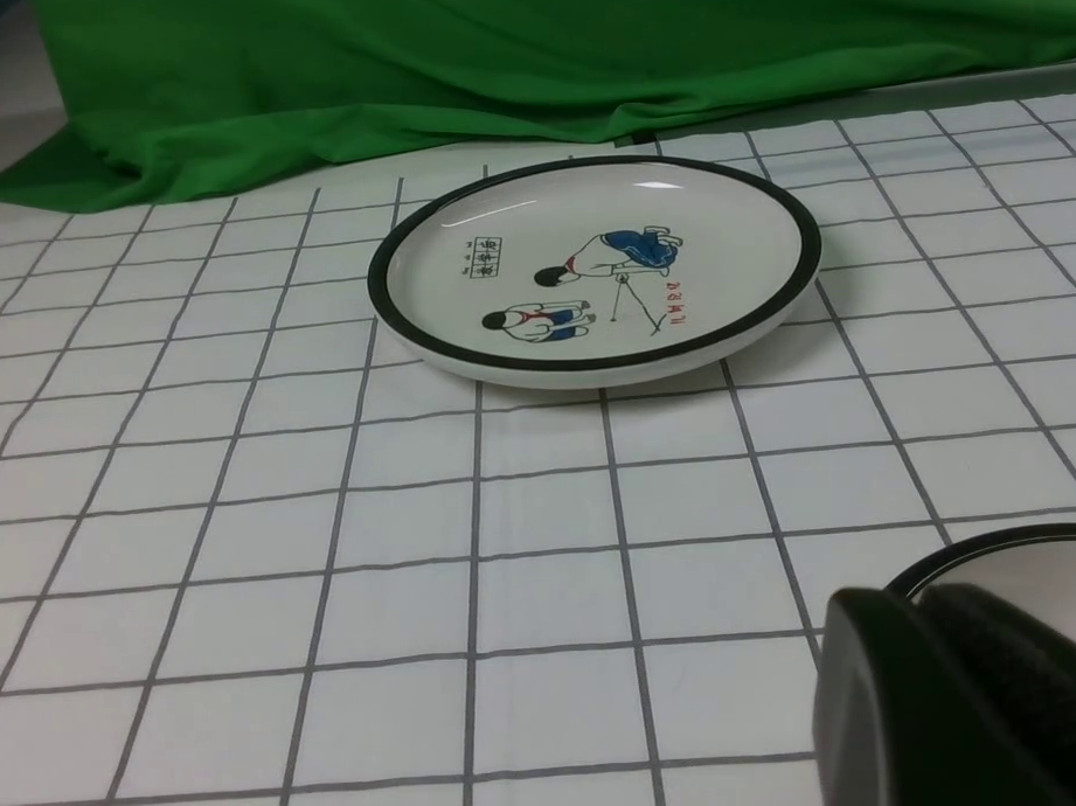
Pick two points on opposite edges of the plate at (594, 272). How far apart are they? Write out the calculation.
Actual size ≈ 18.2 cm
Opposite edges: (371, 296), (820, 249)
Size in the image = √((820 − 371)² + (296 − 249)²) = 451 px
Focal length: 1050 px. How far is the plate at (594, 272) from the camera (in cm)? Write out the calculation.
Depth = focal length × actual size ÷ size in the image = 1050 × 18.2 ÷ 451 = 42.4 cm
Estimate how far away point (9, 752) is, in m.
0.29
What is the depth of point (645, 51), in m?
0.60
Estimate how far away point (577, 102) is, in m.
0.60
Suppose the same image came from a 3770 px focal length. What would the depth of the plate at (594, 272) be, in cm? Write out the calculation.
Depth = focal length × actual size ÷ size in the image = 3770 × 18.2 ÷ 451 = 152.1 cm
